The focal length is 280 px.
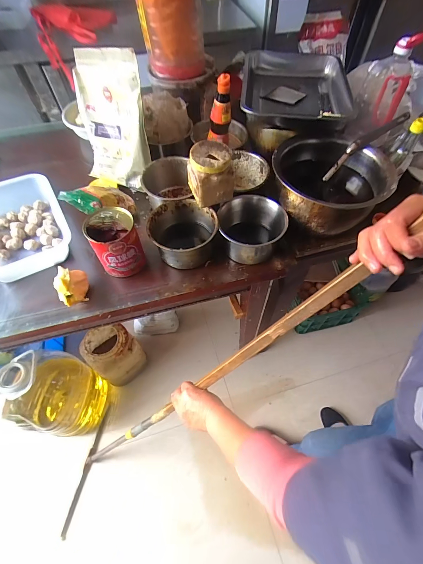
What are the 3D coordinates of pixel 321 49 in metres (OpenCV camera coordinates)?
(0.324, -0.681, 0.854)

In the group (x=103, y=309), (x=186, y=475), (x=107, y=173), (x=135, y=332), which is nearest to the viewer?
(x=103, y=309)

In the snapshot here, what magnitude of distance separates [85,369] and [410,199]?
1.230 meters

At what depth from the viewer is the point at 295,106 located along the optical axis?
0.761m

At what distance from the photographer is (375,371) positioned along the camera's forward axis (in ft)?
4.017

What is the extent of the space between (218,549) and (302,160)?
1313mm

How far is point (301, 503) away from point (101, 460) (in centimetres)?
111.7

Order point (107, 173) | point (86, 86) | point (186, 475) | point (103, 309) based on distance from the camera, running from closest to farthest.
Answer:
point (103, 309), point (86, 86), point (107, 173), point (186, 475)

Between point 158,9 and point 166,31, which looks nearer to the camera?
point 158,9

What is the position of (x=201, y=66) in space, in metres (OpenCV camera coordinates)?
(-0.028, -0.596, 0.814)

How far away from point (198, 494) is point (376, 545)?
112.1cm

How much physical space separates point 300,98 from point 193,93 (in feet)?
0.960

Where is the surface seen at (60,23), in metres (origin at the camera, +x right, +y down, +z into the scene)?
(-0.671, -1.140, 1.327)

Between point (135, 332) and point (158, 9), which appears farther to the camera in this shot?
point (135, 332)

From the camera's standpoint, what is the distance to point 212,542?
3.187ft

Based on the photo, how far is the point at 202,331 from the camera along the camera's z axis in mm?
1397

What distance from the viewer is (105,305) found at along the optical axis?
2.037 feet

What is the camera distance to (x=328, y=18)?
81.7 centimetres

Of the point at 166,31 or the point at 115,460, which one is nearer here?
the point at 166,31

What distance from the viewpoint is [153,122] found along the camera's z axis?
2.592ft

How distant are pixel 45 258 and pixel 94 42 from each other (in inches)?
45.93

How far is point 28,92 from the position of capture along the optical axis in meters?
1.344

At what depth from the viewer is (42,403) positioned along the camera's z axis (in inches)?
44.40
